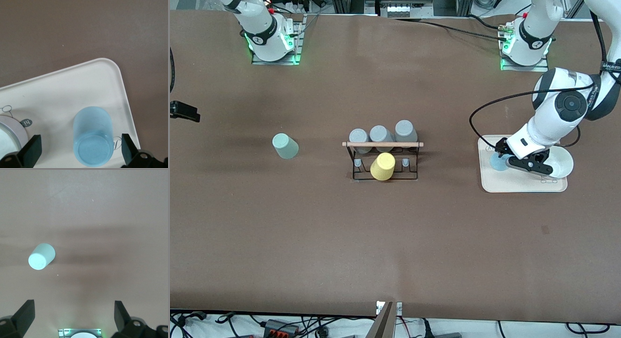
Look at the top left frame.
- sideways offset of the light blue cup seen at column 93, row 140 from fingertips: 1.4cm to the right
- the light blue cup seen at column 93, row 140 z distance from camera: 16.7cm
